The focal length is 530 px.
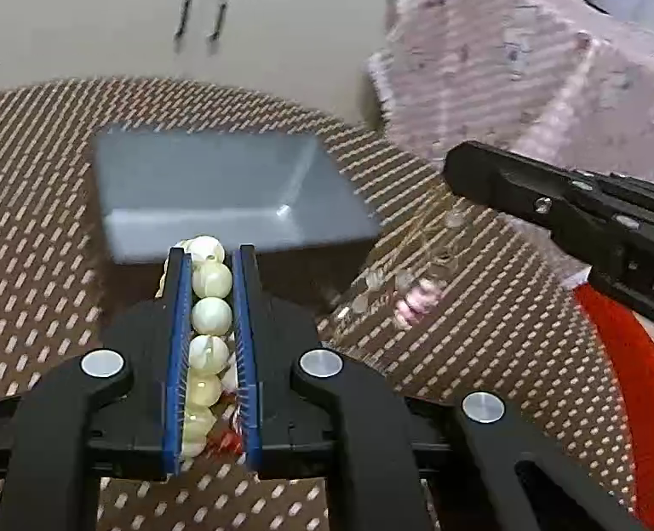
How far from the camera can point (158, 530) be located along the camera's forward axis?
199 mm

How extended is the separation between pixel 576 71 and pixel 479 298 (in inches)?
21.90

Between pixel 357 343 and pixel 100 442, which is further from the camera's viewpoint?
pixel 357 343

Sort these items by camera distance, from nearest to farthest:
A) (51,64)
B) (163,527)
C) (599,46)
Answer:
(163,527) → (599,46) → (51,64)

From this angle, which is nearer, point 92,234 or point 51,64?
point 92,234

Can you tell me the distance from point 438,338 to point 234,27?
31.22 inches

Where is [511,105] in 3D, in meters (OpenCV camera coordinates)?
(0.331, -0.258, 0.857)

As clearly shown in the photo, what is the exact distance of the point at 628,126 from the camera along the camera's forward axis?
2.954 ft

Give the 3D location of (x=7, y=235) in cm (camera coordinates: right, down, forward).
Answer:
(-18.1, -1.0, 26.4)

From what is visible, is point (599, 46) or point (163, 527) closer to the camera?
point (163, 527)

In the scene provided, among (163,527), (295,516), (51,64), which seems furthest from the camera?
(51,64)

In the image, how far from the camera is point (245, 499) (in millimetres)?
224

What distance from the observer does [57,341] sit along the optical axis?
237 mm

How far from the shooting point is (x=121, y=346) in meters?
0.09

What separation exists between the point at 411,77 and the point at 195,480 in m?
1.02

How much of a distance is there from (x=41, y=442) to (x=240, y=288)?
5.4 centimetres

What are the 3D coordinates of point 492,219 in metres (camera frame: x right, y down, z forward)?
(0.149, -0.034, 0.457)

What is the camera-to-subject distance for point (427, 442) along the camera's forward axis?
79 mm

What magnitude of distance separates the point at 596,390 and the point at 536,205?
10.54 inches

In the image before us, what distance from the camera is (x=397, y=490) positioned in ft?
0.21

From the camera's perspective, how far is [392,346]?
1.052 feet

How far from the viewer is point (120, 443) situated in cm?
6.9

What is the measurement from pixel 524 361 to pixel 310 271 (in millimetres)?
179
